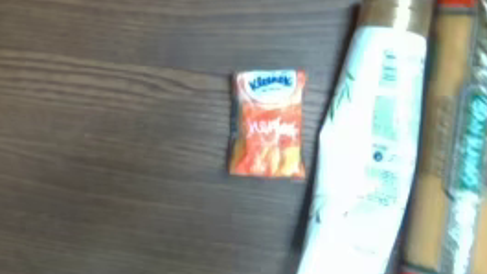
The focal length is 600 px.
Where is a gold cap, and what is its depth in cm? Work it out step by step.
Location: (392, 10)
Opposite edges: (360, 4), (431, 16)
Size in the image = sqrt((431 - 360)^2 + (16 - 4)^2) = 72 px
Physical size ≈ 4.8 cm
Depth = focal length * physical size / size in the image = 600 * 4.8 / 72 = 40.0 cm
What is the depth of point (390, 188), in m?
0.392
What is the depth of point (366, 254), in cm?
38.9
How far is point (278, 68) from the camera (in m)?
0.440
